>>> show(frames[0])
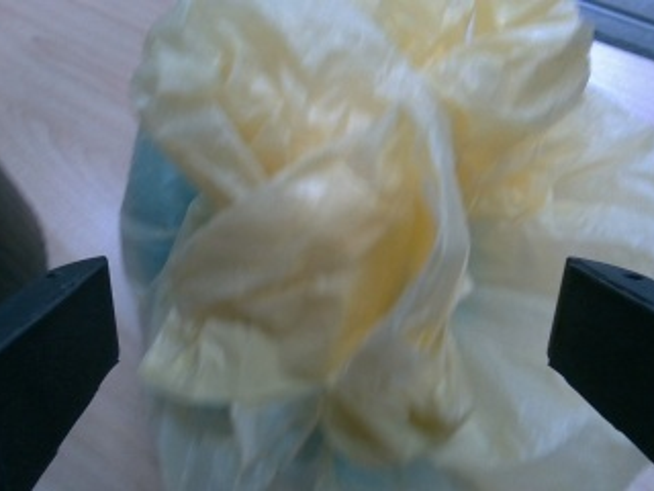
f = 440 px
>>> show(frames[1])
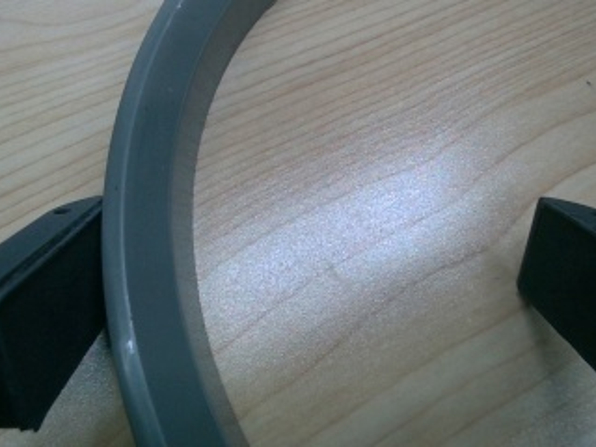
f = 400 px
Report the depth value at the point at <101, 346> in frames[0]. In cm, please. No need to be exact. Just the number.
8
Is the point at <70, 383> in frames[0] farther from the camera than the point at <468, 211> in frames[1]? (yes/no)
no
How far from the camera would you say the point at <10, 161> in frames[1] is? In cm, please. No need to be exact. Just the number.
11
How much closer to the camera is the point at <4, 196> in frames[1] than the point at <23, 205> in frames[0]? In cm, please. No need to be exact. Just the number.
12
